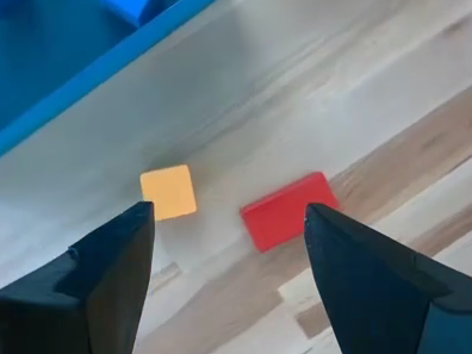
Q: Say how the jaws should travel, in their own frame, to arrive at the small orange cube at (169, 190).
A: Left by 0.030 meters, down by 0.043 meters, forward by 0.113 meters.
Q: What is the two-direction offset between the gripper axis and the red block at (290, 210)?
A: Right by 0.047 meters, down by 0.064 meters.
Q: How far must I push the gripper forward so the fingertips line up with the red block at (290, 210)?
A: 0.128 meters.
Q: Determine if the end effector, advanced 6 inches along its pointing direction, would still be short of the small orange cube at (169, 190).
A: No.
